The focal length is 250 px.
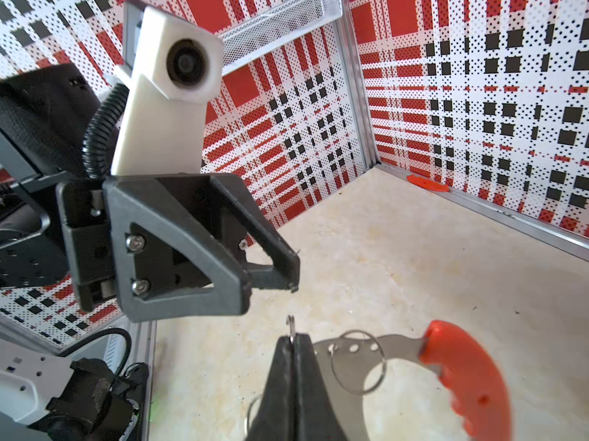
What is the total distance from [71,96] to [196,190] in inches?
3.93

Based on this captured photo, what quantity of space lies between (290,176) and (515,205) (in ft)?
1.690

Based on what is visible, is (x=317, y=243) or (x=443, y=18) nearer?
(x=443, y=18)

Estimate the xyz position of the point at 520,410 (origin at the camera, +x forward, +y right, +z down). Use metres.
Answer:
(0.282, 0.252, 0.199)

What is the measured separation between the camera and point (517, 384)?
297mm

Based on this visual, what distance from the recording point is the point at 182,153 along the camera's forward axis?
15.1cm

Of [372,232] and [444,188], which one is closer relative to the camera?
[372,232]

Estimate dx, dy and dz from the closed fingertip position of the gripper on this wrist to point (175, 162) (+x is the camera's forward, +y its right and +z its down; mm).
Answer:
(55, -71, -82)

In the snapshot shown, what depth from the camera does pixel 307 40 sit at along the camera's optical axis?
23.35 inches

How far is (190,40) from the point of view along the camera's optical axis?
0.117m

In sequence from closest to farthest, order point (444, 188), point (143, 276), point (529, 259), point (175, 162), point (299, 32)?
1. point (143, 276)
2. point (175, 162)
3. point (529, 259)
4. point (299, 32)
5. point (444, 188)

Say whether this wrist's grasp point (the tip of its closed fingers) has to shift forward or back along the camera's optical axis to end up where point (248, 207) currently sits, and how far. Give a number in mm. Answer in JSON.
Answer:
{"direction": "forward", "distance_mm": 39}

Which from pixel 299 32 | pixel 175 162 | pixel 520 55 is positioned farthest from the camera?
pixel 299 32

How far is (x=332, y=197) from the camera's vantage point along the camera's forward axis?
2.344 ft

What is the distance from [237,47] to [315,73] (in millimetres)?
215

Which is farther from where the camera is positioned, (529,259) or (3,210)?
(529,259)

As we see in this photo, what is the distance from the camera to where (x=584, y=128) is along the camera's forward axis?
0.344 meters

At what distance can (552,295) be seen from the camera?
0.347 m

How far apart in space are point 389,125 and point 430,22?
0.250 meters

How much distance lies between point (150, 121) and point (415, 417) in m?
0.400

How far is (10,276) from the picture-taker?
0.188 meters

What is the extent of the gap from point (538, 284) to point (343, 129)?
0.546 metres

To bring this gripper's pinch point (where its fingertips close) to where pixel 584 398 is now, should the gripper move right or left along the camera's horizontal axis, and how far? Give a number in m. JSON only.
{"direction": "right", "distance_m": 0.313}

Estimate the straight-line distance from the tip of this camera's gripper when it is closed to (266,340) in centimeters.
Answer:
40.1

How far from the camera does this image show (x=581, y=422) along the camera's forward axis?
0.851 ft

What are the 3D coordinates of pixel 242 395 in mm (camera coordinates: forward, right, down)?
(405, -84, 266)

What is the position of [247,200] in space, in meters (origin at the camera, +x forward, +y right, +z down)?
(0.141, -0.027, -0.011)
